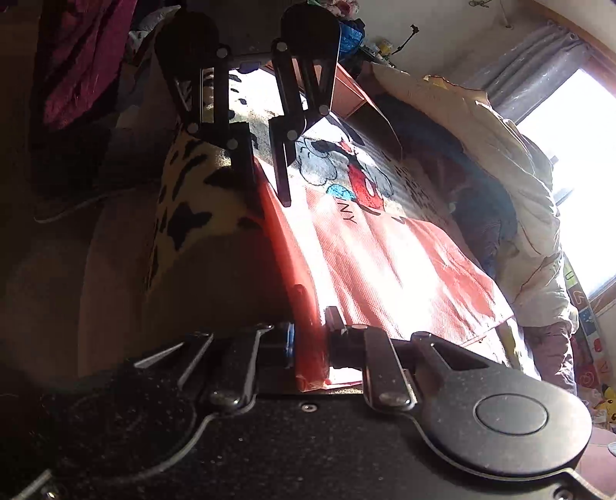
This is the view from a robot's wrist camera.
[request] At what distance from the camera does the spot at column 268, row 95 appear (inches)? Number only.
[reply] 13.2
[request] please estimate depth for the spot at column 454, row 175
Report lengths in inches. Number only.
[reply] 27.4
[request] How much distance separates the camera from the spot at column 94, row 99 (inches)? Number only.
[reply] 9.1
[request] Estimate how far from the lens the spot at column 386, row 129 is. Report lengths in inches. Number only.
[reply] 22.5
